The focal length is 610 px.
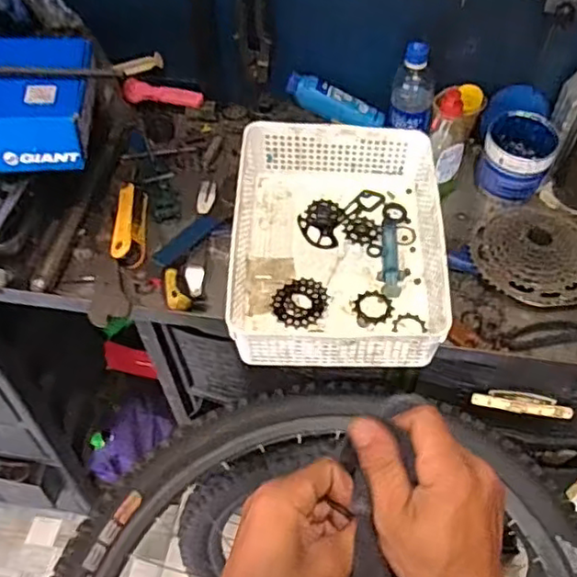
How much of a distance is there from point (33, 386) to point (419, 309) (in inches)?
30.60

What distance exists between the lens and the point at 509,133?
898 millimetres

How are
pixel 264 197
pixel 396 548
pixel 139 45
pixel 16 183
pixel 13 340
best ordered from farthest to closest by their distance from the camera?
pixel 13 340 → pixel 139 45 → pixel 264 197 → pixel 16 183 → pixel 396 548

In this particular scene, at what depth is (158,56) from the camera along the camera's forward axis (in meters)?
0.98

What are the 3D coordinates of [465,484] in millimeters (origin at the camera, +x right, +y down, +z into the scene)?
(101, 112, 329)

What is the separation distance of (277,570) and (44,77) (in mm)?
666

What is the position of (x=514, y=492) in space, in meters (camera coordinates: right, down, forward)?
(0.291, 0.263, 0.737)

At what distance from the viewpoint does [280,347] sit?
68.2cm

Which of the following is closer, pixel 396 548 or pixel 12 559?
pixel 396 548

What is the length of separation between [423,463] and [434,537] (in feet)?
0.14

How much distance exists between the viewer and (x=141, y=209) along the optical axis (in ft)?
2.89

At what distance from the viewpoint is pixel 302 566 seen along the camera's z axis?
335mm

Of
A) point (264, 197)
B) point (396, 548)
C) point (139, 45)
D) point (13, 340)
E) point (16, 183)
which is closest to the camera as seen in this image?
point (396, 548)

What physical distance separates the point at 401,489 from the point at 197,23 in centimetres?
78.3

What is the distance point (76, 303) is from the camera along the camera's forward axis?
2.682 feet

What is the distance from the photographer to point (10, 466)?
1.38 meters

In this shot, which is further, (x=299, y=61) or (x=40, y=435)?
(x=40, y=435)

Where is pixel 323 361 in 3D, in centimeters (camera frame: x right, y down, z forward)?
(4.2, 8.5, 69.7)

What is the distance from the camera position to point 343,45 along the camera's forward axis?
35.60 inches

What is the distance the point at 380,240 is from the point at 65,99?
40.5 centimetres

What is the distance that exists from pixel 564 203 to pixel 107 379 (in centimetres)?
100.9

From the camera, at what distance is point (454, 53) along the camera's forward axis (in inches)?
34.53

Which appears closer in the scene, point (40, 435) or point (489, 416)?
point (489, 416)
